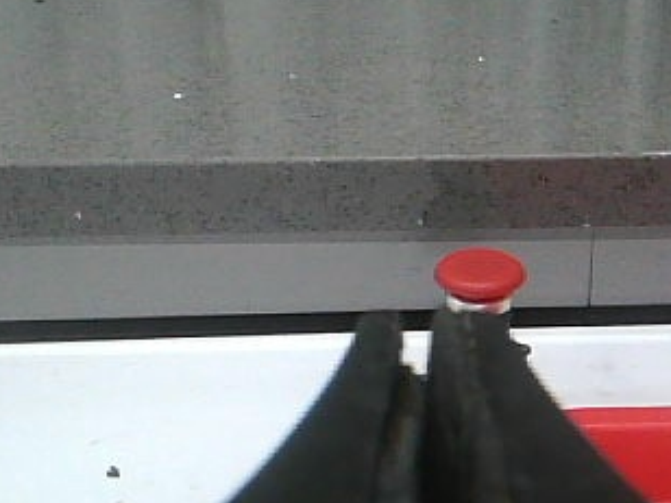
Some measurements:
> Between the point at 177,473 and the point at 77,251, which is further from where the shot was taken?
the point at 77,251
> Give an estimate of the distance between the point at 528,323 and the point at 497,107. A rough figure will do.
12 cm
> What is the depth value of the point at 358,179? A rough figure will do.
52 cm
